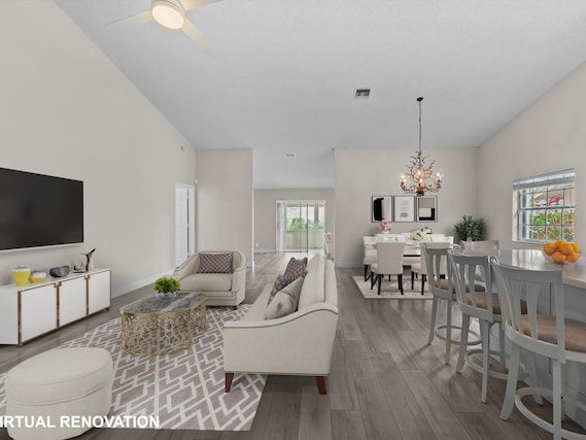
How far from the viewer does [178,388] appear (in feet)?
7.27

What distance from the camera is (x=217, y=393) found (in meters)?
2.15

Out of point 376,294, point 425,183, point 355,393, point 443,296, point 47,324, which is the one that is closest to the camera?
point 355,393

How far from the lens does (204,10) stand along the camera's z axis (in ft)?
12.2

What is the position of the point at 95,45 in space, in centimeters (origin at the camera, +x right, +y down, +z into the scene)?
(-280, -248, 440)

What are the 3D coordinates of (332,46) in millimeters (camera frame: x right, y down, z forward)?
(549, -2402, 4148)

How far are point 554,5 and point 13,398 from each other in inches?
239

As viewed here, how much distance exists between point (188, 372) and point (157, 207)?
4.18 m

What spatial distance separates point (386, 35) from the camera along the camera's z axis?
3935 mm

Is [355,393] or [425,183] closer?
[355,393]

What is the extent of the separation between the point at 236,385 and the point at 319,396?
2.04ft

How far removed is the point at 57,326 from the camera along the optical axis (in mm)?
3316

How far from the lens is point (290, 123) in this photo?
625 centimetres

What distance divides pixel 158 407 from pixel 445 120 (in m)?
6.54

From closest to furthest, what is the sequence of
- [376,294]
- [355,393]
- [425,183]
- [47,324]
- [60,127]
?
1. [355,393]
2. [47,324]
3. [60,127]
4. [376,294]
5. [425,183]

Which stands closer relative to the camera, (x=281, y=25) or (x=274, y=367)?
(x=274, y=367)

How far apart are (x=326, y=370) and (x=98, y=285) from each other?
3276mm

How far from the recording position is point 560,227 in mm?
5047

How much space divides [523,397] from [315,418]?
5.00 ft

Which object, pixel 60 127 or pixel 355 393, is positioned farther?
pixel 60 127

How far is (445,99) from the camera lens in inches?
209

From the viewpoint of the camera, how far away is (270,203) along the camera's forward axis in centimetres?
1207

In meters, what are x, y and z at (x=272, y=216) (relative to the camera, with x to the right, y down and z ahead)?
(-0.80, -0.12, 12.04)
